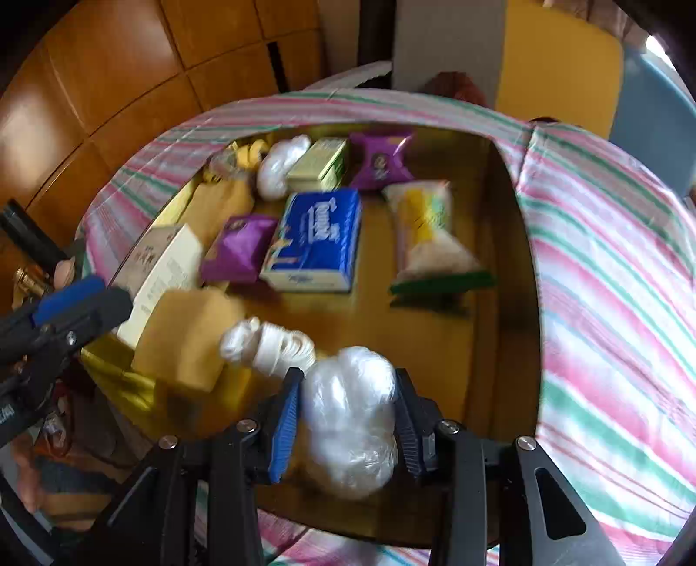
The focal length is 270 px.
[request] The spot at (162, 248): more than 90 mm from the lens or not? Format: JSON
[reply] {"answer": true}
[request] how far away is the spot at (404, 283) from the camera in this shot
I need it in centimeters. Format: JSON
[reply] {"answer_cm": 14.8}
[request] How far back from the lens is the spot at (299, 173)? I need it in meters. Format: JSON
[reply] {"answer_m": 0.190}
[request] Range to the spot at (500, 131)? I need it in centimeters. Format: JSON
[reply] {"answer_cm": 26.8}
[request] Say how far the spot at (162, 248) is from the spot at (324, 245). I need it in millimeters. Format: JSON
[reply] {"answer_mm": 118}
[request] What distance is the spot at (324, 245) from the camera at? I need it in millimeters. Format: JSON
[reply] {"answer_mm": 153}
